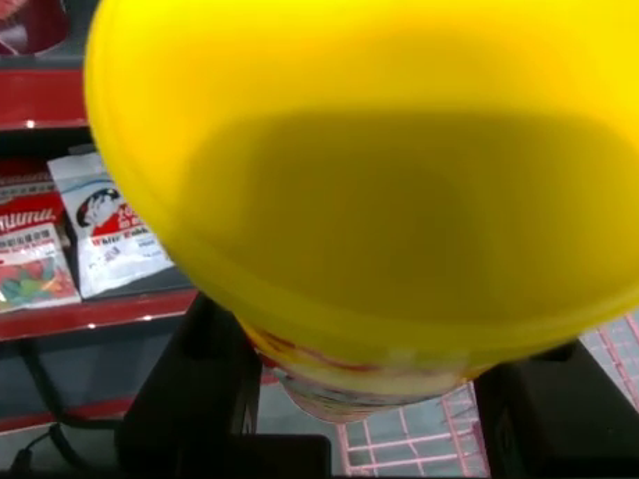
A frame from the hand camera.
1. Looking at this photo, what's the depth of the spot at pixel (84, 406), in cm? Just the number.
96.2
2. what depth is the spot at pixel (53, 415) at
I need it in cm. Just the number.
94.2
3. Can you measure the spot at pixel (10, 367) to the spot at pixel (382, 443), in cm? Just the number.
83.9
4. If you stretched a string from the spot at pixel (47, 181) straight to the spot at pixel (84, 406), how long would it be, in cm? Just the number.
50.7
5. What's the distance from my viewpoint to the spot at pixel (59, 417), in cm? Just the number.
94.1
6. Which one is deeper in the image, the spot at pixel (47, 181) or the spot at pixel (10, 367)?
spot at pixel (10, 367)
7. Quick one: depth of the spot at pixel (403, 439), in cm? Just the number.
108.1
